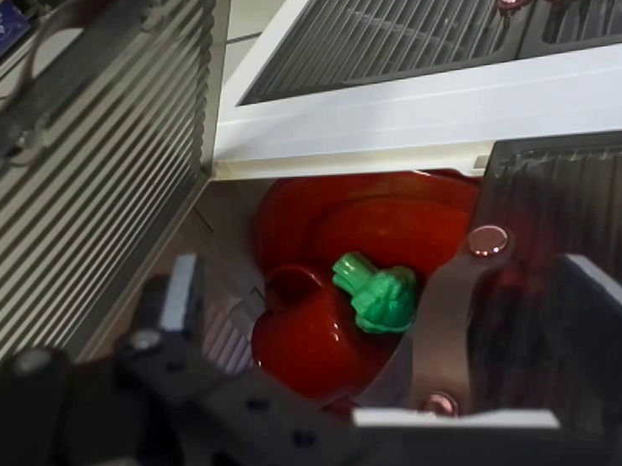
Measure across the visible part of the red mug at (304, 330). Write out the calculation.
Real span ≈ 10.3 cm
Endpoints: (266, 302), (370, 380)
Span in pixels = sqrt((370 - 266)^2 + (380 - 302)^2) = 130 px
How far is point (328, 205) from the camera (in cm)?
41.2
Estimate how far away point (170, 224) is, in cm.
40.5
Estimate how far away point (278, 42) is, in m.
0.488
